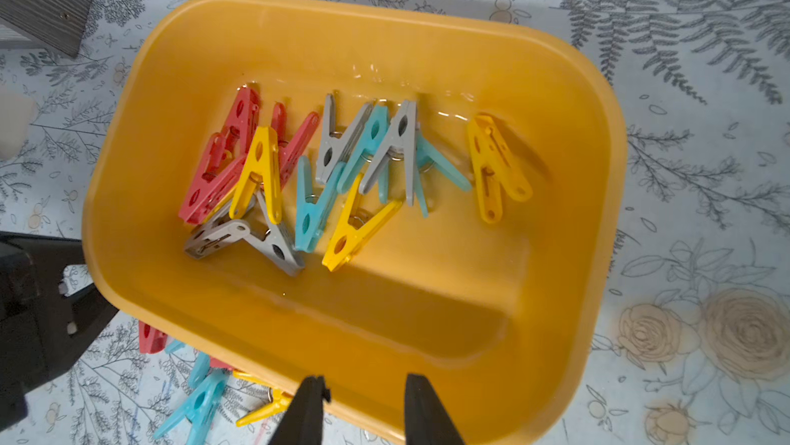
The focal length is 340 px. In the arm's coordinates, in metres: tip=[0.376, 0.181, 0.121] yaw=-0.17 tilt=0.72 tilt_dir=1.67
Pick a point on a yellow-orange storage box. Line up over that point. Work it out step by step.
Yellow-orange storage box: pixel (407, 318)
Spot straight below the gripper: (405, 341)
Gap right in the picture ~ 0.001 m
Gap up in the picture ~ 0.011 m
Picture right, in the arm's axes = (cos(yaw), sin(yaw)) = (cos(-0.17), sin(-0.17)) = (0.986, -0.169)
Picture up, in the arm's axes = (-sin(yaw), cos(yaw)) = (0.169, 0.986)
Move = gap right * picture right + gap up * picture up = 0.001 * (0.986, -0.169) + 0.011 * (0.169, 0.986) = (0.003, 0.011) m
Target = tip + move = (0.376, 0.181) + (0.003, 0.011) = (0.379, 0.192) m
Distance to move = sqrt(0.003**2 + 0.011**2) = 0.011 m
Lined up already (within 0.02 m)? 0.011 < 0.02, so yes
